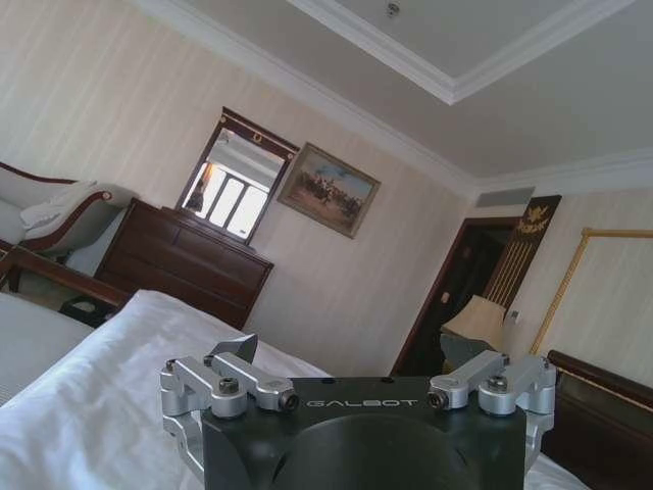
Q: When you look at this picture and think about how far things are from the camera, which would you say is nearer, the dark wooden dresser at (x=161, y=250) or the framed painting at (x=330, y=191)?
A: the dark wooden dresser
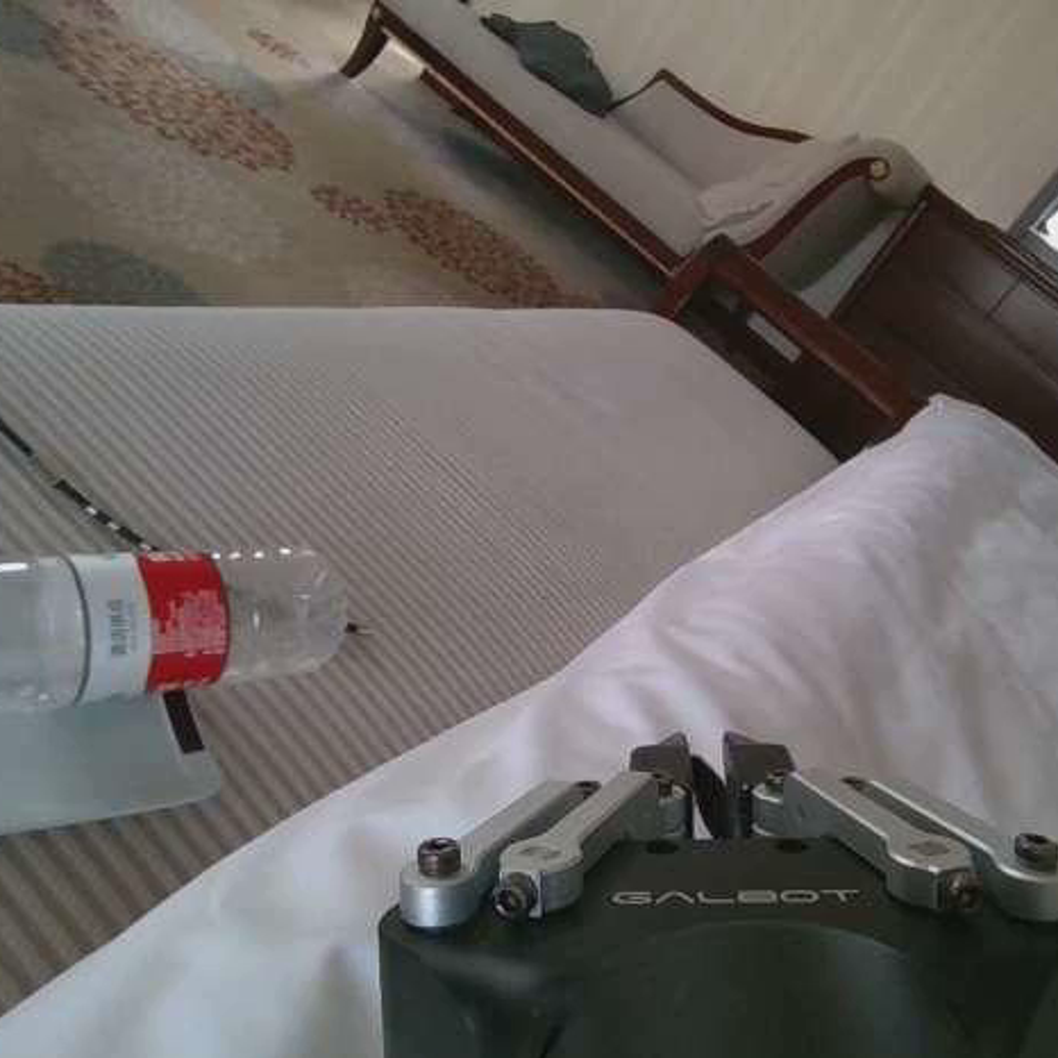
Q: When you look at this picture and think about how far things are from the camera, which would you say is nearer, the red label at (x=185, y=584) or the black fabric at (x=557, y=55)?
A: the red label
